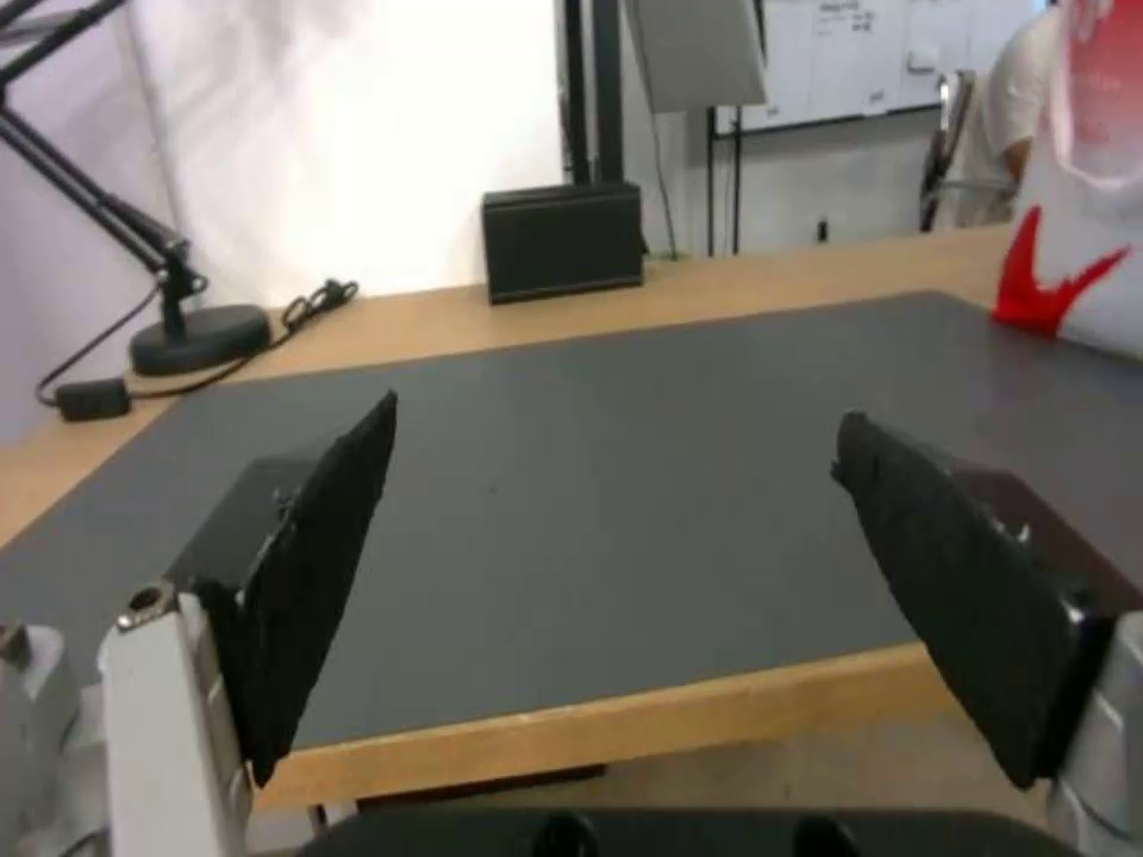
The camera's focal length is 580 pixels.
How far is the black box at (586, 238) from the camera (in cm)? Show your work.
Actual span ≈ 19.4 cm
Edges: (486, 248), (641, 233)
Apparent span = sqrt((641 - 486)^2 + (248 - 233)^2) = 156 px
Distance = focal length * actual span / apparent span = 580 * 19.4 / 156 = 72.1 cm
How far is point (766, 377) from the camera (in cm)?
48.3
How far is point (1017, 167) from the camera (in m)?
1.812
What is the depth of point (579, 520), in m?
0.344
